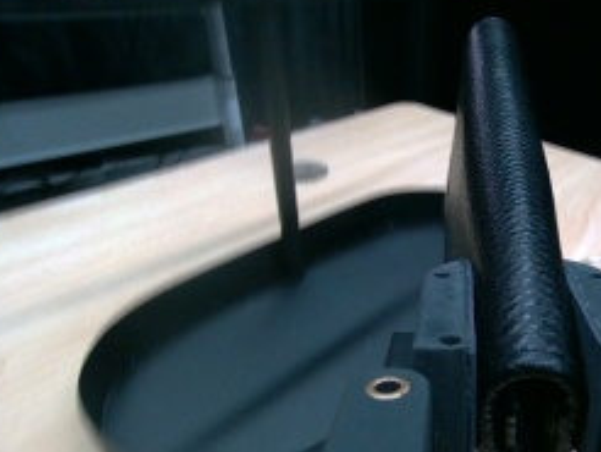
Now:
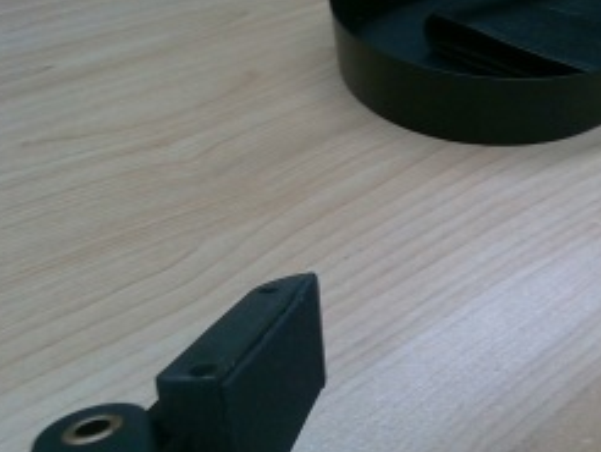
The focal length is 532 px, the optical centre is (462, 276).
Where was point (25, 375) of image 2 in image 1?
out of view
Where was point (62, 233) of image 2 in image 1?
out of view
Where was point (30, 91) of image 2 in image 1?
out of view
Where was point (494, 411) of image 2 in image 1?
out of view
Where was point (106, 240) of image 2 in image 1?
out of view
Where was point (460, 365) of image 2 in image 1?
out of view
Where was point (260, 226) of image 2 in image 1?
out of view
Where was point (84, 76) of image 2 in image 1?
out of view
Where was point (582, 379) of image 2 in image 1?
out of view
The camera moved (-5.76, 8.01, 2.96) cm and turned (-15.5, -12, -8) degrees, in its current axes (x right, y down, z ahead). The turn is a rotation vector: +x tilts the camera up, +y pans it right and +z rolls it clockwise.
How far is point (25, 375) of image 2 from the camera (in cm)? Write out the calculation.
In image 1: out of view, so can't triangulate
Estimated depth ≈ 14.9 cm
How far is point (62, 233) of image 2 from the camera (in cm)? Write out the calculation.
In image 1: out of view, so can't triangulate
Estimated depth ≈ 18.3 cm
